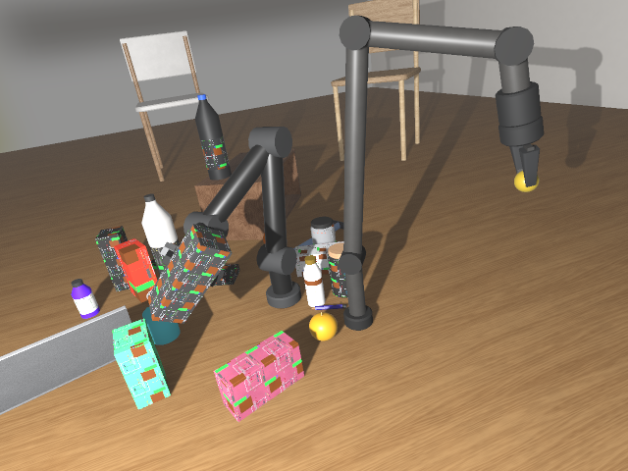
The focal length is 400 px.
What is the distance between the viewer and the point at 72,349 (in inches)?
34.31

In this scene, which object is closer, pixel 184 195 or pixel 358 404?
pixel 358 404

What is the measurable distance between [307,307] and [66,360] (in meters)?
0.586

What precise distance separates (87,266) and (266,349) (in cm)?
105.5

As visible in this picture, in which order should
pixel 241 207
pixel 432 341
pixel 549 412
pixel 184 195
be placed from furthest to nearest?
pixel 184 195, pixel 241 207, pixel 432 341, pixel 549 412

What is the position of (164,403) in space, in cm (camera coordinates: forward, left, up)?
(86.2, 32.4, -36.5)

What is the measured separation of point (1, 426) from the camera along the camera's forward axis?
863mm

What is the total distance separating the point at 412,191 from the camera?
1.815 m

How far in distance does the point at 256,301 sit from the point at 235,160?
84.7 centimetres

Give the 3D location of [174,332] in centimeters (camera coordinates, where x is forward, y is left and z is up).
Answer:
(105.3, 37.0, -25.6)

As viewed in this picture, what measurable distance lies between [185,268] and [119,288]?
27.69 inches

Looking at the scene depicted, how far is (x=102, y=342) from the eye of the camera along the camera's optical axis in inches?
36.24

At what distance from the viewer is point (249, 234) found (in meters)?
1.556

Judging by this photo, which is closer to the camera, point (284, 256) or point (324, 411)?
point (324, 411)

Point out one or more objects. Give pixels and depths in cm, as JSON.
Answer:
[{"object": "box", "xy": [259, 374], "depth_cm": 79.4}, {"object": "laptop", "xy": [58, 359], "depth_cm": 86.9}, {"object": "bottle", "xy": [313, 283], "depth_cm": 107.4}]

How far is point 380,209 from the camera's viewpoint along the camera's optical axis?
1678 mm

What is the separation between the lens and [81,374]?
3.179ft

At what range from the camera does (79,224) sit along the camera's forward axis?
1.998 meters
